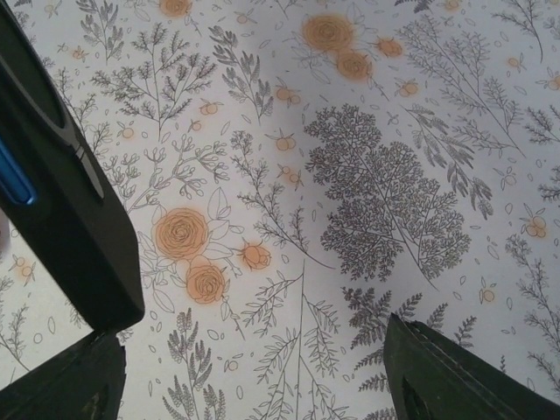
The surface at [110, 345] lies at roughly 8.6 cm from the camera.
The camera is separated from the surface at [214, 292] by 25.5 cm.
distance from the surface at [512, 179] to the surface at [110, 345] is roughly 31.0 cm
Between the surface at [89, 319] and the surface at [309, 367], the object deeper in the scene is the surface at [309, 367].
Between the surface at [512, 179] and the surface at [51, 353], the one that comes first in depth is the surface at [51, 353].
